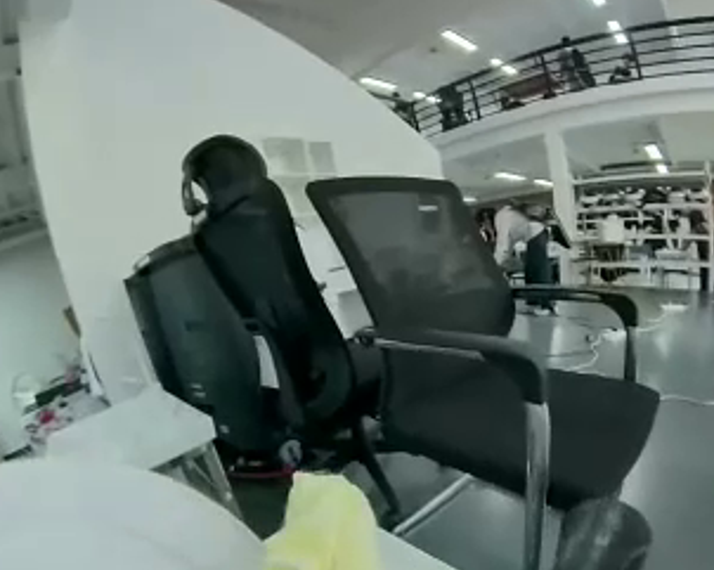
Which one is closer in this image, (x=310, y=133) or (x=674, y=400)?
(x=674, y=400)

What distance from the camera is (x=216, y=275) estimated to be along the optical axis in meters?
1.07

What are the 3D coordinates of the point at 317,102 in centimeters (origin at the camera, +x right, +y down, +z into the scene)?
(-31.9, -160.2, 320.3)

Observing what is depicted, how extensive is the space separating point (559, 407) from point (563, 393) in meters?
0.08

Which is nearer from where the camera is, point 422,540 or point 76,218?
point 422,540

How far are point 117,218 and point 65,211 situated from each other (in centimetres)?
26.3

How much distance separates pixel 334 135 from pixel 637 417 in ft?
10.51

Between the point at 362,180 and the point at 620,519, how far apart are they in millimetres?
850

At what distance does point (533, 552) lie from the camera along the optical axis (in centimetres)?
41.9

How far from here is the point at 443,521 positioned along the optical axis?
90.9 centimetres

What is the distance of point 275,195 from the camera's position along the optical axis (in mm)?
785

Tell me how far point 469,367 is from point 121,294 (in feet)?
5.05

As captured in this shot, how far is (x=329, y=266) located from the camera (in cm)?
300.1

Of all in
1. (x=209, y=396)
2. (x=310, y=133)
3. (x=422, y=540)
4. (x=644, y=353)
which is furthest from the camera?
(x=310, y=133)

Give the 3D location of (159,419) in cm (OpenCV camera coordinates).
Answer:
(-59.0, 36.3, 91.4)

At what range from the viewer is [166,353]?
1467mm

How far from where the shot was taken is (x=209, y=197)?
900mm

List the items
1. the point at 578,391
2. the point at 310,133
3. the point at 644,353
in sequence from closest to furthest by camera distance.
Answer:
the point at 578,391 → the point at 644,353 → the point at 310,133

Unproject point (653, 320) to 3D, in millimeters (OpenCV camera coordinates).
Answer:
(2653, 114, 2767)

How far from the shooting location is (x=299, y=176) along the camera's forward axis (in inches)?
115.39

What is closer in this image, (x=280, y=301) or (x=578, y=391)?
(x=578, y=391)

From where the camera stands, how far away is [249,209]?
0.83 m

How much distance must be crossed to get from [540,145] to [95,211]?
581.2 cm
